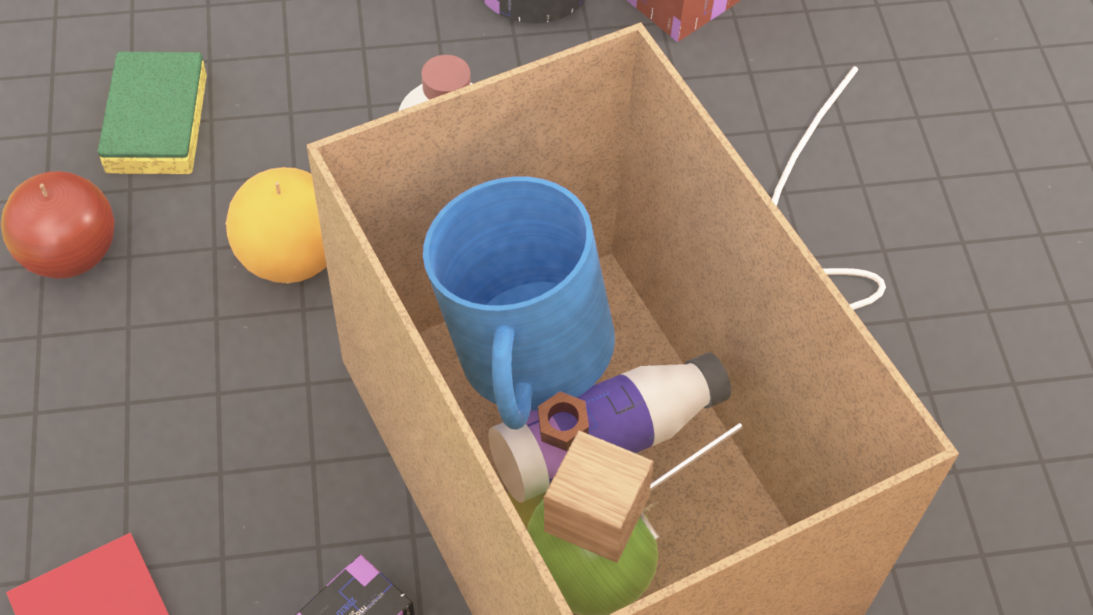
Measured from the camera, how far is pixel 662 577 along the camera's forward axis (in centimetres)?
87.1

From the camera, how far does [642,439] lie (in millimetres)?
814

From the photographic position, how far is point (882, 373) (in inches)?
27.81

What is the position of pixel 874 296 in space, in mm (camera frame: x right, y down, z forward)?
(220, -8, 983)

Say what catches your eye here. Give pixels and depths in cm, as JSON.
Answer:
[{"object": "mug", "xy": [515, 264], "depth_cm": 84.2}, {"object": "sponge", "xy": [153, 113], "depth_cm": 102.3}]

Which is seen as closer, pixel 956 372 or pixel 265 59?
pixel 956 372

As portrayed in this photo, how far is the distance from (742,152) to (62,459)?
1.663ft

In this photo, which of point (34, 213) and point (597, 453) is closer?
point (597, 453)

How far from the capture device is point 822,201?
103.0cm

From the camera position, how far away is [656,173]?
2.856 ft

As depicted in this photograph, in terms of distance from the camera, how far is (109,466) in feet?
2.960

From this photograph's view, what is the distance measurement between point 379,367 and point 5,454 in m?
0.260

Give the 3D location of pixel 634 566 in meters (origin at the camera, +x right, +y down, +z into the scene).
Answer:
(0.046, 0.135, 0.763)

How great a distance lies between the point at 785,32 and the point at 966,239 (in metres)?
0.220

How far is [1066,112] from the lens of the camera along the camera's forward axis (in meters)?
1.082

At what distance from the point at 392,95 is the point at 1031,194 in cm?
46.3

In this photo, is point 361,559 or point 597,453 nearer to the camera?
point 597,453

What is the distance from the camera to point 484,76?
1.084 m
